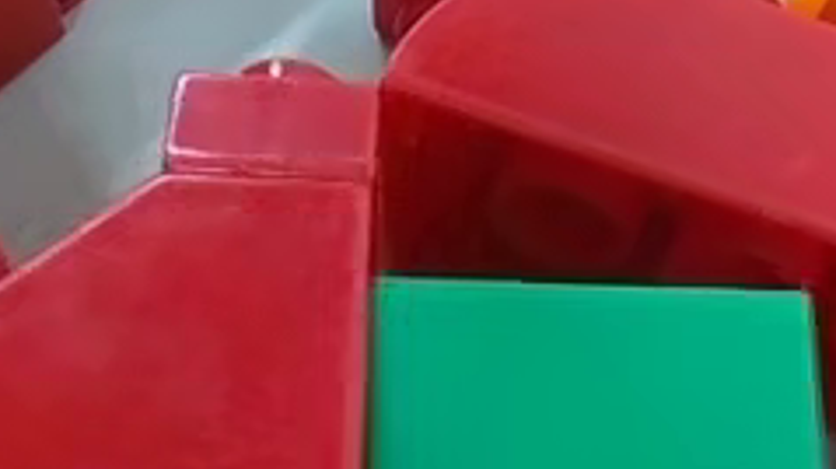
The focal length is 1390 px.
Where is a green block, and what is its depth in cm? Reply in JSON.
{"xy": [540, 411], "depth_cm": 9.3}
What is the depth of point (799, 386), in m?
0.094
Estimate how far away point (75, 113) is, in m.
0.128
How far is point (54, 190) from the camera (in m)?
0.125
